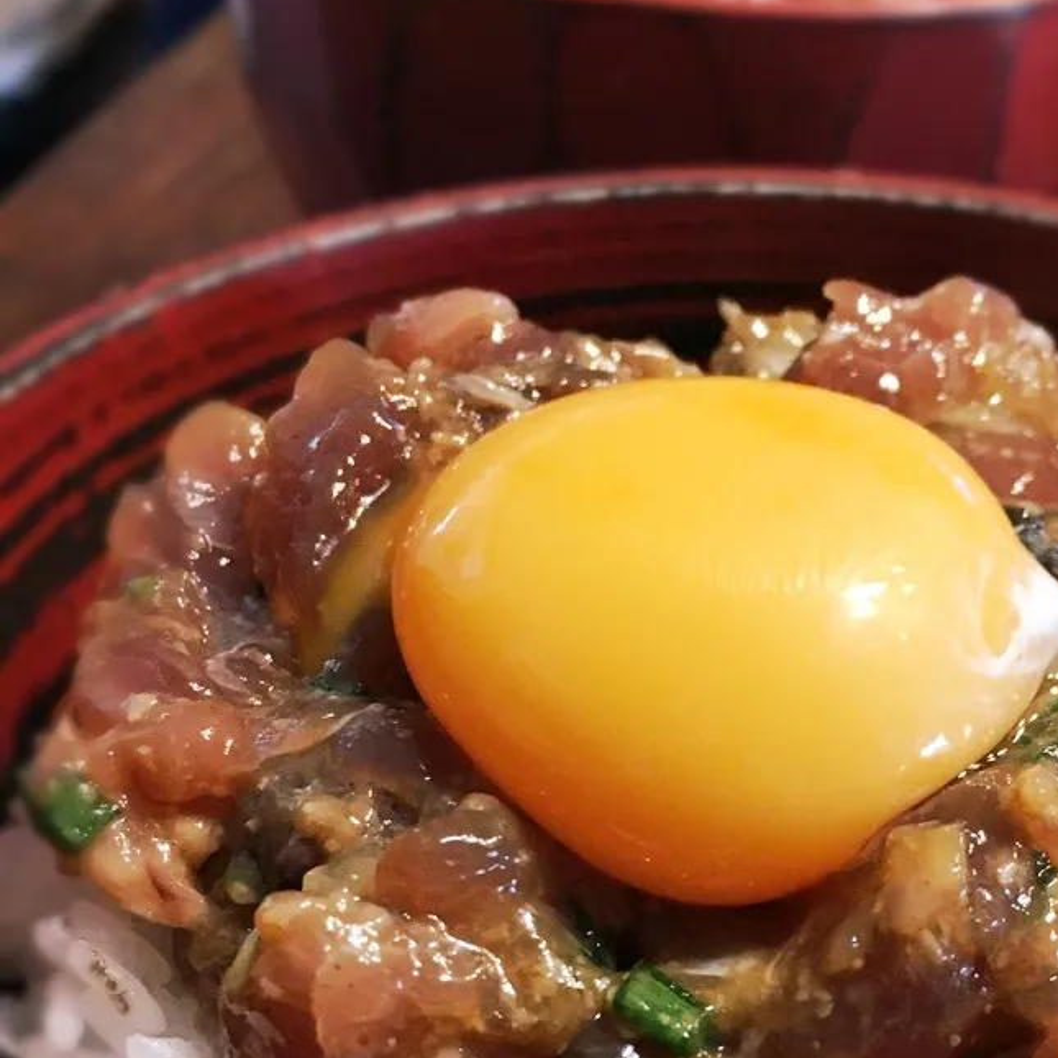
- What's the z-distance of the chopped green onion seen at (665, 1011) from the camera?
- 153 mm.
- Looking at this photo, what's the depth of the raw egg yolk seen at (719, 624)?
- 153 mm.
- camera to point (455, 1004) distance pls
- 150 mm.
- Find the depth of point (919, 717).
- 156 mm.
